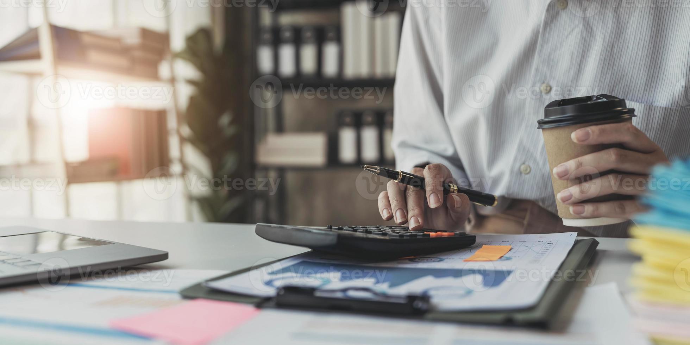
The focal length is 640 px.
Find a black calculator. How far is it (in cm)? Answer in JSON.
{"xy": [368, 240], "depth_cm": 48.2}
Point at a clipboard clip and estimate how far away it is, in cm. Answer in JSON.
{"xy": [350, 301], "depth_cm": 37.9}
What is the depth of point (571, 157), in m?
0.573
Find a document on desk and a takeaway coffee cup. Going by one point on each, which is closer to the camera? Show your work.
Document on desk: at (426, 274), depth ≈ 45.0 cm
Takeaway coffee cup: at (570, 150), depth ≈ 56.9 cm
Comparison: 45.0 < 56.9
Answer: document on desk
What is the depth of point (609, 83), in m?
0.830
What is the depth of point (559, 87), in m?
0.843
